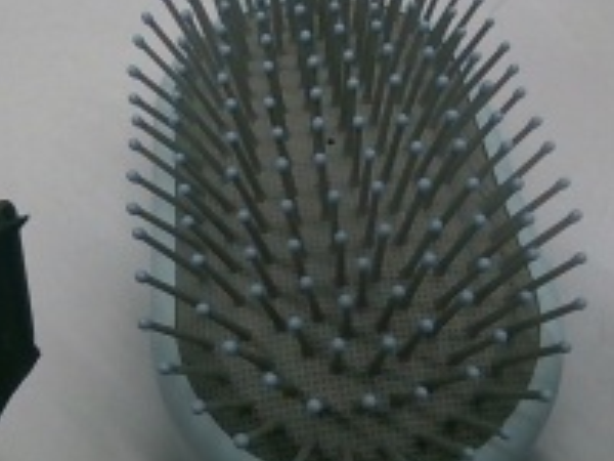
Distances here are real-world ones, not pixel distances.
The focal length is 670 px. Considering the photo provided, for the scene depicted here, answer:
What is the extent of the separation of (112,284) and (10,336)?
57 millimetres

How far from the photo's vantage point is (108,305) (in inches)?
5.35

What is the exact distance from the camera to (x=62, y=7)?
7.30 inches

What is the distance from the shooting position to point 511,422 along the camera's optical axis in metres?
0.091

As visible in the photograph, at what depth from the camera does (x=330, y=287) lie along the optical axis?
0.092 m

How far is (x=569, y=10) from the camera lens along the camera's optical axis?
181mm

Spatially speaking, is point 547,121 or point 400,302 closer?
point 400,302

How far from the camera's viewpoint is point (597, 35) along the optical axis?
17.5cm

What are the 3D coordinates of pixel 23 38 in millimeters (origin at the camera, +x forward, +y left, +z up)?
(179, 77, 52)

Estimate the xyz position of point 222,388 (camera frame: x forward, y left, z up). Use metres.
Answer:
(0.089, 0.011, -0.021)

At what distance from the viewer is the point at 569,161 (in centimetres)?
15.2

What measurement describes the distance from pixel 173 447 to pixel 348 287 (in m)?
0.052

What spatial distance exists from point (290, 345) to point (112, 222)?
0.072 m

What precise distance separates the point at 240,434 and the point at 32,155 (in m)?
0.096

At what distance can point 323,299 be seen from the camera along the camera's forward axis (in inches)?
3.59

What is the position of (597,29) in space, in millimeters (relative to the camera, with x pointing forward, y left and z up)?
(177, -78, 54)

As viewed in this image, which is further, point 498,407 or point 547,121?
point 547,121

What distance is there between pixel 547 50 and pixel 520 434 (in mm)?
113

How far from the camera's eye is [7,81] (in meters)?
0.170
